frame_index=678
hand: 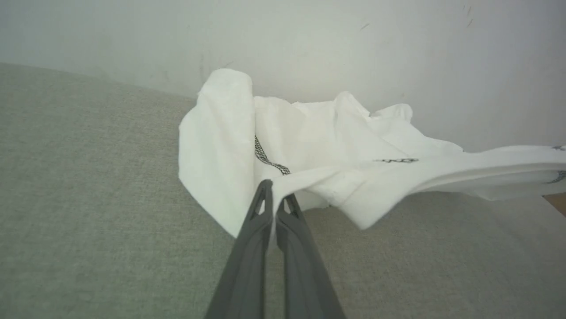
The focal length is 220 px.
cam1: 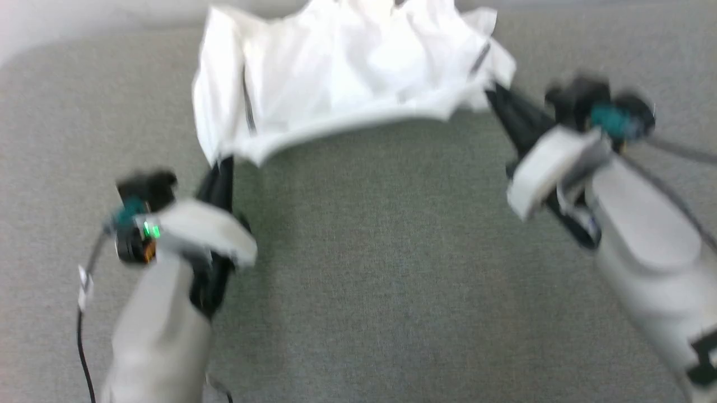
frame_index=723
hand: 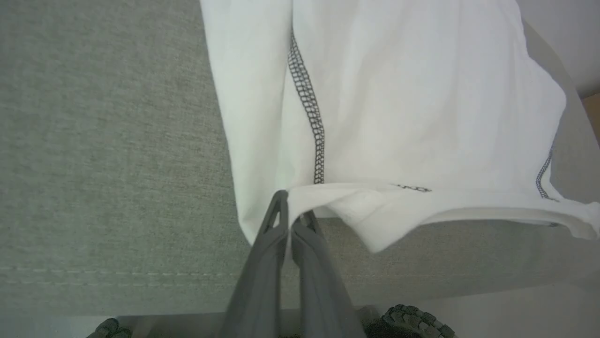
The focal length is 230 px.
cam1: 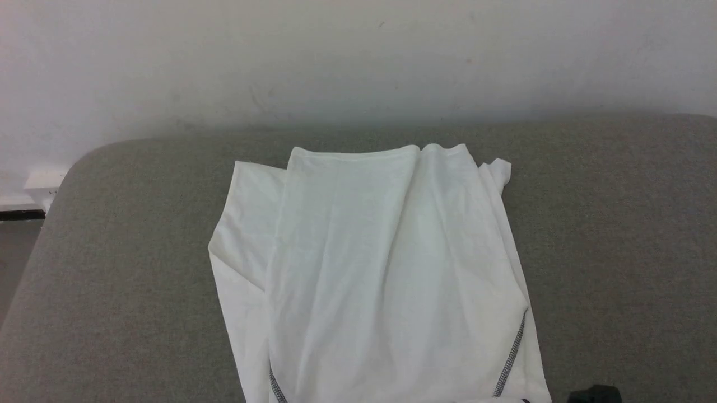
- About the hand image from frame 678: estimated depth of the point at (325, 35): 13.7 in.
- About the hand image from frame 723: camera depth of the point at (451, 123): 7.6 in.
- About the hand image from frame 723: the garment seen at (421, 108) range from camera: 7.1 in.
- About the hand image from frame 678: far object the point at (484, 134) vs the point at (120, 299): The point at (484, 134).
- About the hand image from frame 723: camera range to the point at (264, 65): 4.9 in.
